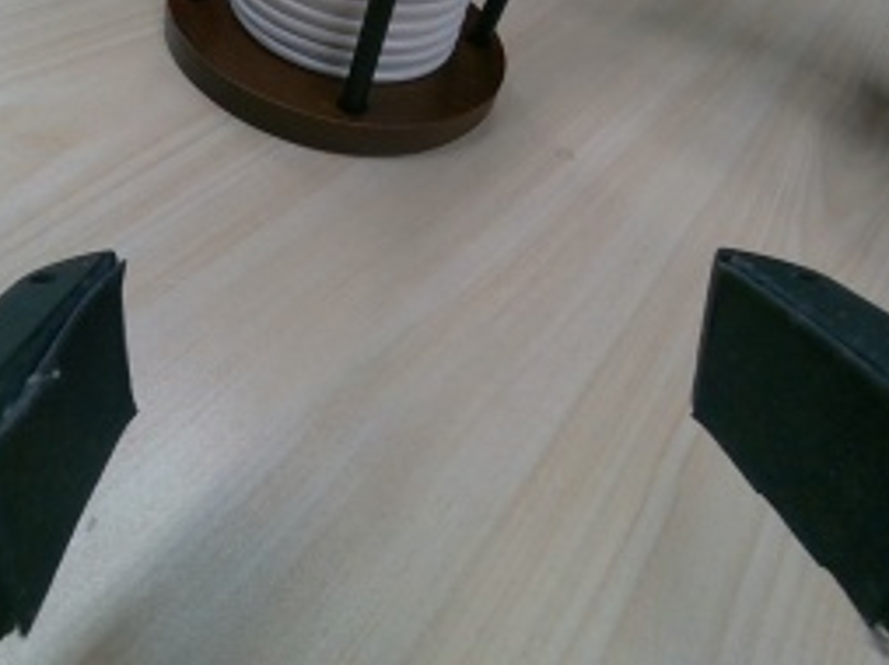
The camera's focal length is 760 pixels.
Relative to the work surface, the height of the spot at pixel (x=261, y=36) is 0.016 m.
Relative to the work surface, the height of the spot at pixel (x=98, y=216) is 0.000 m.
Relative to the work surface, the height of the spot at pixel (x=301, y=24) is 0.025 m.
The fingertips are 0.050 m off the work surface.
